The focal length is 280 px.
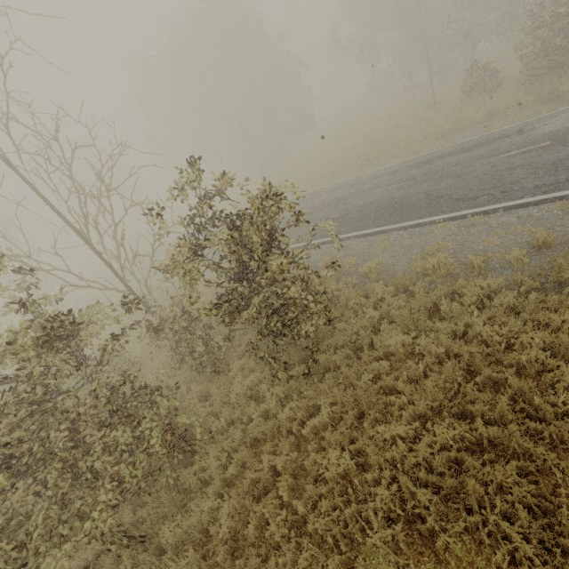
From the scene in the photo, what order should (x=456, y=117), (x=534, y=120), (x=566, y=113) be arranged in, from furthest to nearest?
(x=456, y=117)
(x=534, y=120)
(x=566, y=113)

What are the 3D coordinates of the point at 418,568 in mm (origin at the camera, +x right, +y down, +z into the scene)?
(1914, 4064, 4070)

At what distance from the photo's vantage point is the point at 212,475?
20.0ft

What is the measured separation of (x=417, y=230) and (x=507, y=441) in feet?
24.0

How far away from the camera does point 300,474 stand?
19.1 ft

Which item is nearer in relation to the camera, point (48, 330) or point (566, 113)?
point (48, 330)

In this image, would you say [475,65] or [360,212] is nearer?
[360,212]

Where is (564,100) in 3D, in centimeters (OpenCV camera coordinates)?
(1271, -834, 1293)

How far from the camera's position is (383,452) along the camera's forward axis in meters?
5.19

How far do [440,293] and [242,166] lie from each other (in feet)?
104

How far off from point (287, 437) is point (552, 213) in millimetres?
9253

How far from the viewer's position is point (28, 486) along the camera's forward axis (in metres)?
4.76

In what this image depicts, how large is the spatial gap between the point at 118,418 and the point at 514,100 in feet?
72.9

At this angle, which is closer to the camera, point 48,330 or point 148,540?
point 48,330

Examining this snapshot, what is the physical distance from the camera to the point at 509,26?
20.3 metres

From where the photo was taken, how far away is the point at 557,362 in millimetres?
4883

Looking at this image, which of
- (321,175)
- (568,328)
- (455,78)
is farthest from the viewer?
(455,78)

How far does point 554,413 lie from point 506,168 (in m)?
9.16

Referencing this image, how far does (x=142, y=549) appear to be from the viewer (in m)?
5.77

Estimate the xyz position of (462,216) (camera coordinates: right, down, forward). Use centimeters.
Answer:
(597, -228, 952)

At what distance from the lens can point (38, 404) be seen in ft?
15.6

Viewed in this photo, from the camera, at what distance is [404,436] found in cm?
537
